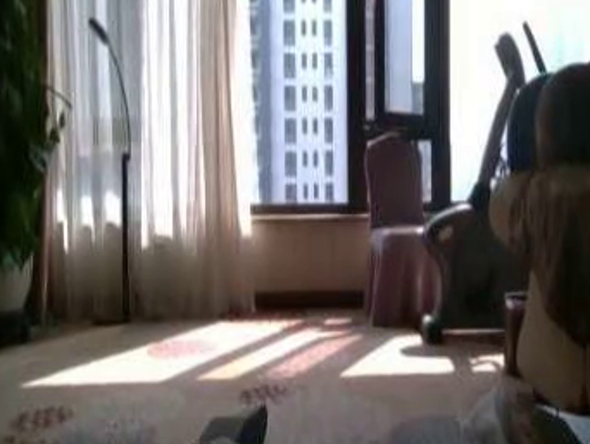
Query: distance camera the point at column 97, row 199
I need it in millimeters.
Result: Approximately 3819 mm.
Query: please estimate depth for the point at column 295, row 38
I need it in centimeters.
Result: Approximately 395.9 cm.
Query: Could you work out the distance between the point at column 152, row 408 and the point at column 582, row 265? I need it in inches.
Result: Approximately 62.3 in.
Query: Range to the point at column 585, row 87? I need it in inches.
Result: Approximately 70.3 in.
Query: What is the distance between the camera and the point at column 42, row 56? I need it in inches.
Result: Approximately 142.4 in.
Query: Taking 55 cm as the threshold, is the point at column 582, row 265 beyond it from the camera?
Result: Yes.
